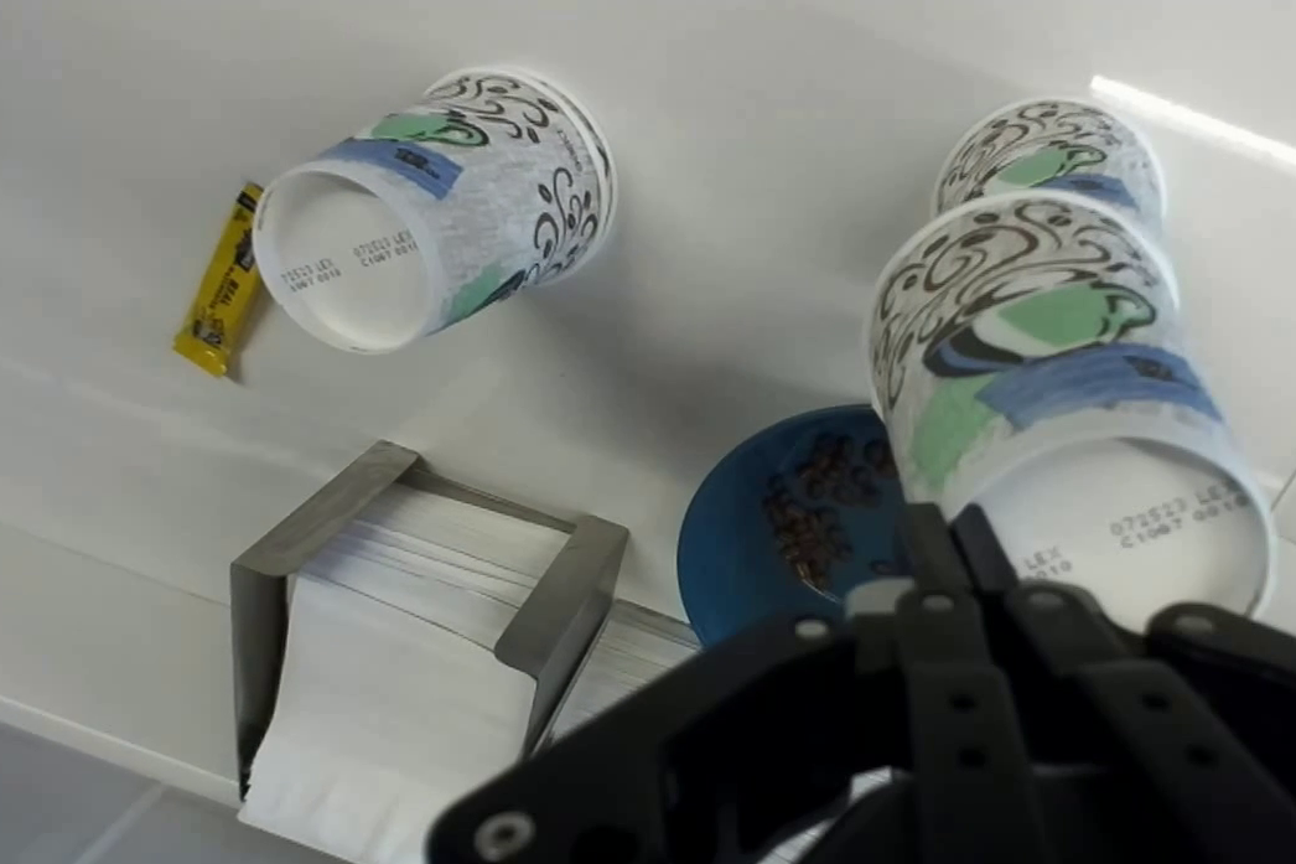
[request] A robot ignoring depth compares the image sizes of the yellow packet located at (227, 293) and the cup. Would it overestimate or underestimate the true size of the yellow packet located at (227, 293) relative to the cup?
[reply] underestimate
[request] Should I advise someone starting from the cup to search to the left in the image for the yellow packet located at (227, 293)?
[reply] yes
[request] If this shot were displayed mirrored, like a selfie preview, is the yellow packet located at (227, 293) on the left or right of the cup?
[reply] right
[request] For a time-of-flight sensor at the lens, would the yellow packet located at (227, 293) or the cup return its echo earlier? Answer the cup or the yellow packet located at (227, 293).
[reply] the cup
